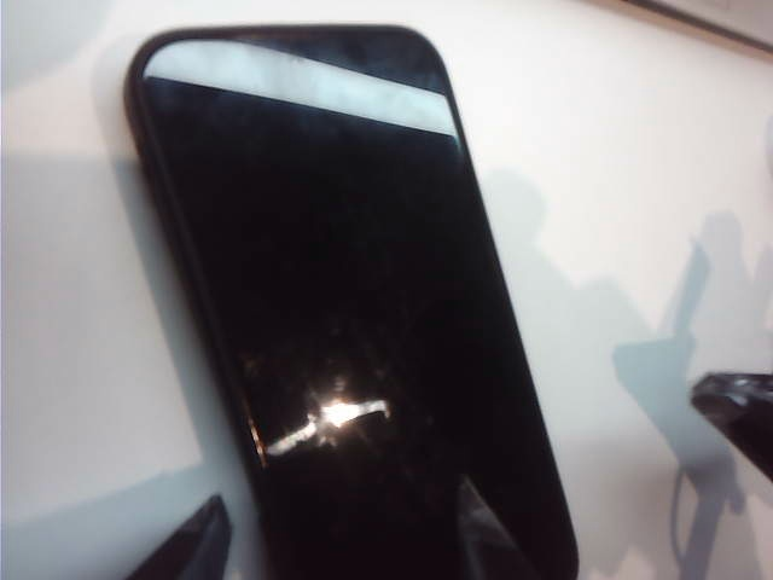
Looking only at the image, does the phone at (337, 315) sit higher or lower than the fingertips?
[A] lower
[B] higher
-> [B]
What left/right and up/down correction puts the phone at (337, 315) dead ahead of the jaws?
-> left 0.2 inches, up 0.7 inches
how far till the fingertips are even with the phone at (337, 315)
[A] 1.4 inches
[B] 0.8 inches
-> [A]
